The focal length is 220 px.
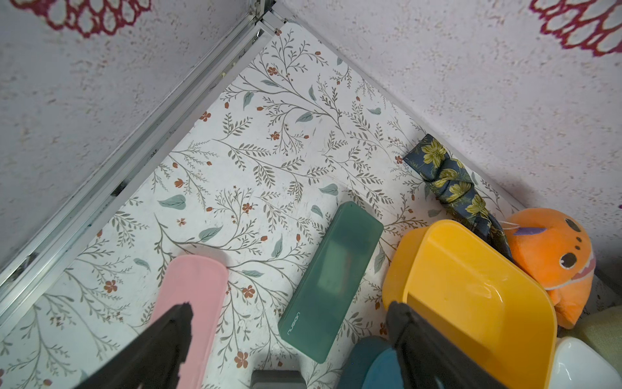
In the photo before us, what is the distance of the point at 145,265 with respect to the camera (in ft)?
0.88

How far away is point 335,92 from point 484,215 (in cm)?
30.3

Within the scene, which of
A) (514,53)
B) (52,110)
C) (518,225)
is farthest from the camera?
(518,225)

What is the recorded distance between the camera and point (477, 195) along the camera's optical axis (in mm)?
339

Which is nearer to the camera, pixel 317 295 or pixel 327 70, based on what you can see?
pixel 317 295

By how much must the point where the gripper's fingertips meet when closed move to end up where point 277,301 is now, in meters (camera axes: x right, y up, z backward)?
(-0.026, -0.089, -0.200)

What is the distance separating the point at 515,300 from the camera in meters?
0.34

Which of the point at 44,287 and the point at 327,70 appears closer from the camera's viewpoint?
the point at 44,287

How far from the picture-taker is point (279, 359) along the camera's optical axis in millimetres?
283

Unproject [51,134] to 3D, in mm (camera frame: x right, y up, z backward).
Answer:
(-267, 60, -236)

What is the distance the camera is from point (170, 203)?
286 mm

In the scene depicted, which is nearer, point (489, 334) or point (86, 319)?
point (86, 319)

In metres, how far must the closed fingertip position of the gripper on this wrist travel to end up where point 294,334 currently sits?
0.21

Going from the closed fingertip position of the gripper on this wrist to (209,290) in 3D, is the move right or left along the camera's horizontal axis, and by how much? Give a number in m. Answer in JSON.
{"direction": "left", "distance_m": 0.106}

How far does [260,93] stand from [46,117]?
0.805 feet

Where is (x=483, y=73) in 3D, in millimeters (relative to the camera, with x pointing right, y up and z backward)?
(277, 165, -320)

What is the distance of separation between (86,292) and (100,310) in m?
0.03

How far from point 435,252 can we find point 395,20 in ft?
1.13

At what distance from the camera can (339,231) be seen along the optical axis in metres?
0.31

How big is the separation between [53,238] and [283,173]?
0.31m

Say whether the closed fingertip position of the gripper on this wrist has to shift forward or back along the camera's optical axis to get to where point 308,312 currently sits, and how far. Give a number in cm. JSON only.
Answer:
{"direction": "forward", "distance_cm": 18.3}

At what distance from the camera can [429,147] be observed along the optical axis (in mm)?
354

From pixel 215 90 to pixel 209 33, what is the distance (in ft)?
0.35

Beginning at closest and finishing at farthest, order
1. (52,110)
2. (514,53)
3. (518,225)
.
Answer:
(52,110) → (514,53) → (518,225)

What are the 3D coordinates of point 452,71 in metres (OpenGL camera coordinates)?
(0.245, 0.178, -0.340)

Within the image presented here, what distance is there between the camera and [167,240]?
277 mm

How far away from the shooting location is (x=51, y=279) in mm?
245
